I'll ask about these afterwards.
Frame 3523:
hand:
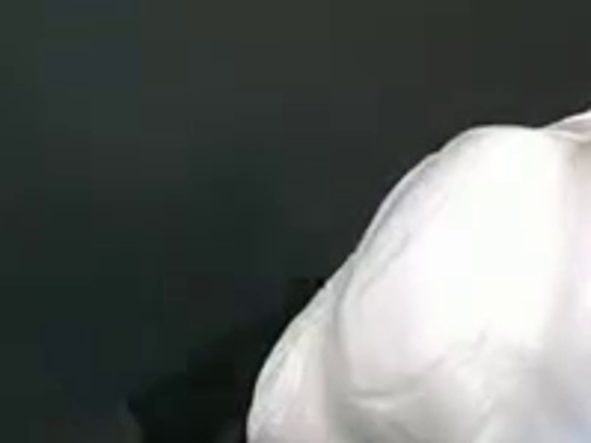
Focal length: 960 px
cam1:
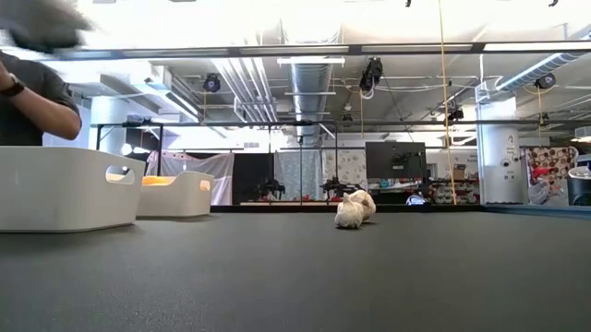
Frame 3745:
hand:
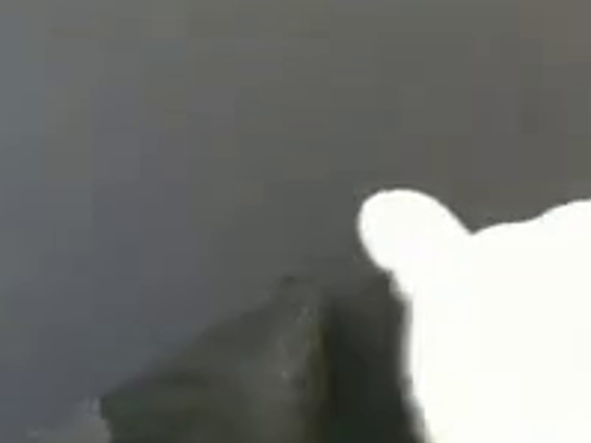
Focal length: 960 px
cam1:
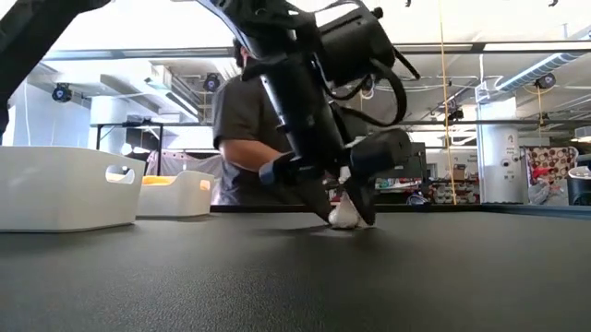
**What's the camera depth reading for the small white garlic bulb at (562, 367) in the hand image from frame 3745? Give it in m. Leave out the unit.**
0.092

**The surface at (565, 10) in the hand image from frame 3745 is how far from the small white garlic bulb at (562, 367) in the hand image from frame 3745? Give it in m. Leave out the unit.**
0.047

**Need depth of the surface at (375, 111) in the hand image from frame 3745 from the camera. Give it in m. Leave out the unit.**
0.115

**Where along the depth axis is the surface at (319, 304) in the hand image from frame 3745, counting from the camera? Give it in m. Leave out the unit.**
0.106

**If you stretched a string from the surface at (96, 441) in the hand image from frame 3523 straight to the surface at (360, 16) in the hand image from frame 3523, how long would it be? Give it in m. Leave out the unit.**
0.201

